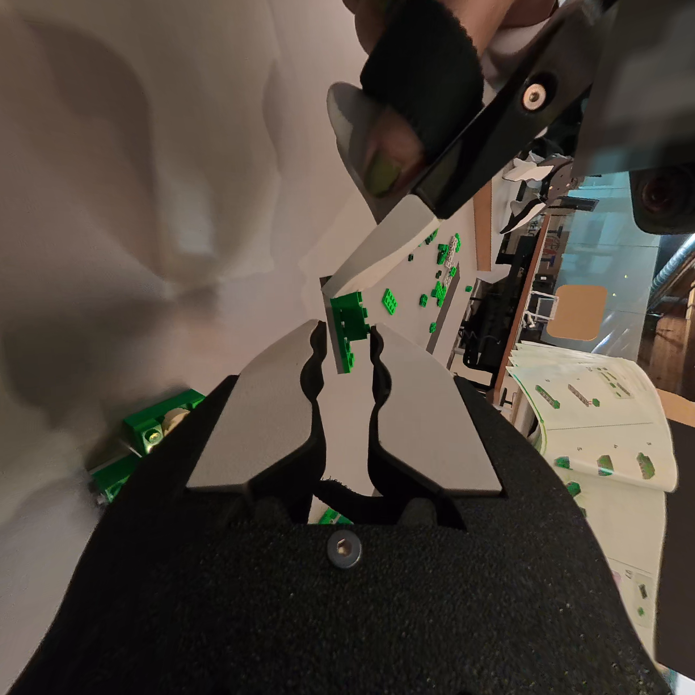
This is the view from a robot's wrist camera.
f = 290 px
How far from the open instruction booklet located at (601, 425) is the assembly located at (348, 323)?
=> 41 cm
How far from the point at (492, 353) is the point at (678, 289)?
=> 387 cm
How far from the point at (61, 230) is the point at (542, 276)?
=> 245 cm
